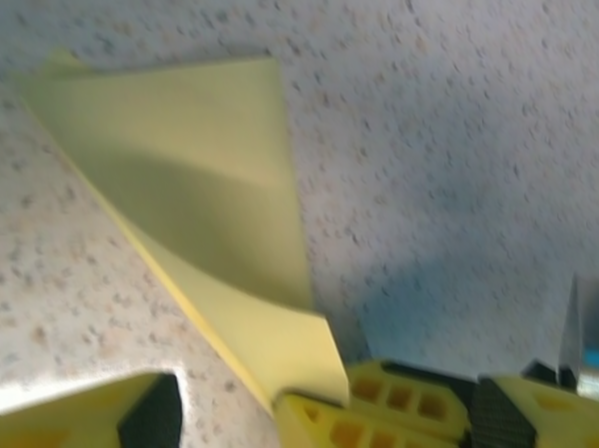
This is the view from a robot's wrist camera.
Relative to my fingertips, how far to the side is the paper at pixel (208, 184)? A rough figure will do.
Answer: 39 millimeters left to line up with the paper at pixel (208, 184).
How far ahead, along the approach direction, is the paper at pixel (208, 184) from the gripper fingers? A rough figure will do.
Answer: The paper at pixel (208, 184): 83 millimeters.
